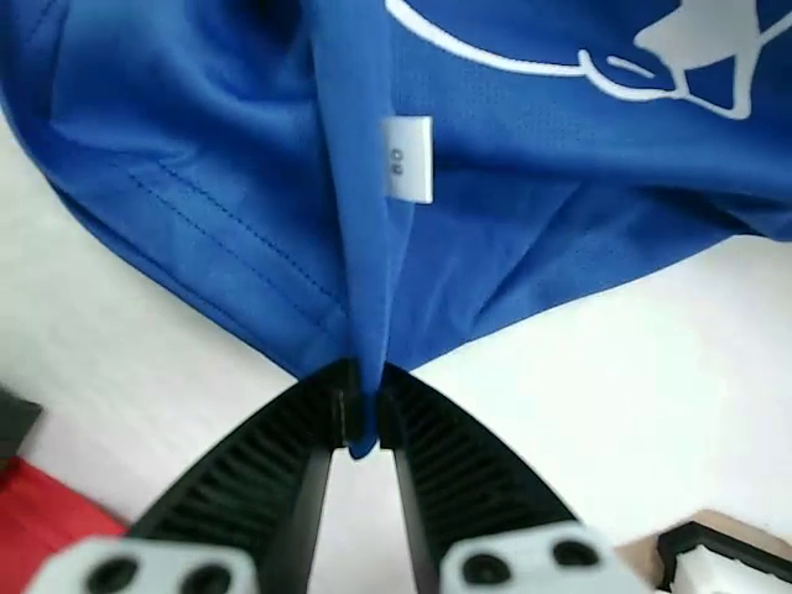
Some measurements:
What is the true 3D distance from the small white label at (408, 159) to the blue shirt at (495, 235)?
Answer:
That's roughly 3.5 centimeters.
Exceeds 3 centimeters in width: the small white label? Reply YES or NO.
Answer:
NO
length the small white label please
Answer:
It's about 2.0 centimeters long.
